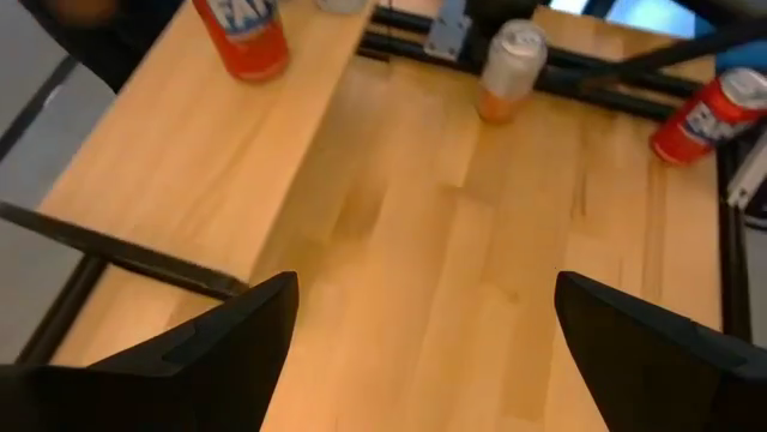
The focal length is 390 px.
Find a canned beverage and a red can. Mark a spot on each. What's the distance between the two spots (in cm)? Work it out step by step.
Canned beverage: at (515, 61), depth ≈ 44.5 cm
Red can: at (728, 106), depth ≈ 42.2 cm
Difference in the image plane ≈ 23.3 cm
Depth difference = 44.5 − 42.2 = 2.3 cm
Distance = √(difference in the image plane² + depth difference²) = √(23.3² + 2.3²) = 23.4 cm
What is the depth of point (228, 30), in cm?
32.0
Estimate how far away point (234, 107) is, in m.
0.369
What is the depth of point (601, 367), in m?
0.086
